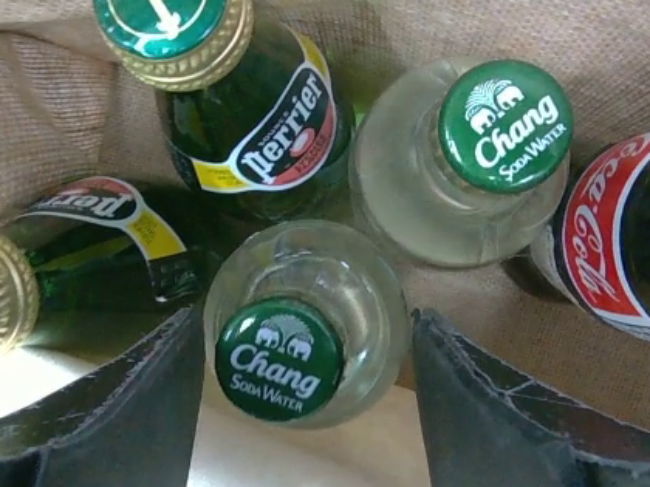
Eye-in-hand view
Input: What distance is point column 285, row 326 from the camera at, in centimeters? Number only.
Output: 12.2
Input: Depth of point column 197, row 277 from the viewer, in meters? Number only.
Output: 0.189
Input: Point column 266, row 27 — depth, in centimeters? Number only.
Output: 15.0
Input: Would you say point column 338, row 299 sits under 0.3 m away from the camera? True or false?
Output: true
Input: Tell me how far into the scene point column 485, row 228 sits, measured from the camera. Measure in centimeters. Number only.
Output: 16.5
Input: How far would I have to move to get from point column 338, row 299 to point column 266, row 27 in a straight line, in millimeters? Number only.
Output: 69
